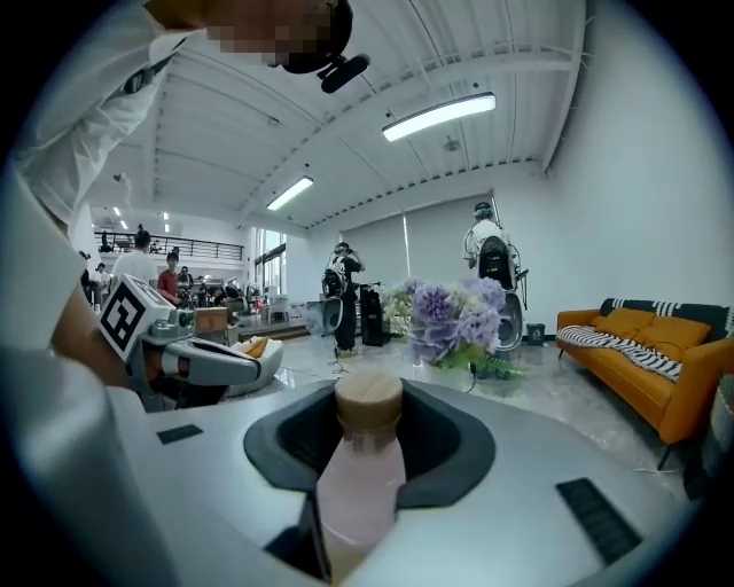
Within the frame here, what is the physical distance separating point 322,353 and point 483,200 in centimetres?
400.0

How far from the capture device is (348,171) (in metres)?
2.637

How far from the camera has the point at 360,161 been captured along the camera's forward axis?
7.843 feet

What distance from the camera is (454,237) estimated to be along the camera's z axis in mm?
3058

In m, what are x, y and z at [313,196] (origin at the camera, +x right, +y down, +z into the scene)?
(-1.192, -2.059, 3.313)

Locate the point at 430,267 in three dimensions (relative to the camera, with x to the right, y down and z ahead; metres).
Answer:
(1.223, -0.515, 3.352)

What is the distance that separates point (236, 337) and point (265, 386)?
2.555 m

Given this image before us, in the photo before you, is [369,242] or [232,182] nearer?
[232,182]

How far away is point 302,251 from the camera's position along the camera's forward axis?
506.5 cm

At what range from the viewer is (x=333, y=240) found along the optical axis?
4.413 meters

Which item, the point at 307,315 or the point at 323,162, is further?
the point at 307,315

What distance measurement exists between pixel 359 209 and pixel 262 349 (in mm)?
3624

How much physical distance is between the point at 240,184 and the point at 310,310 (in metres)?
3.120

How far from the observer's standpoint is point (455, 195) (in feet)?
9.298

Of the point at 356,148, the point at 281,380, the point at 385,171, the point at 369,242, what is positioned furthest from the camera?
the point at 369,242

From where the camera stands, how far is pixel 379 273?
3.929 metres

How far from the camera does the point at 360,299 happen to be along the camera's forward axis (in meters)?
3.162

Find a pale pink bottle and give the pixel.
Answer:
(361,480)
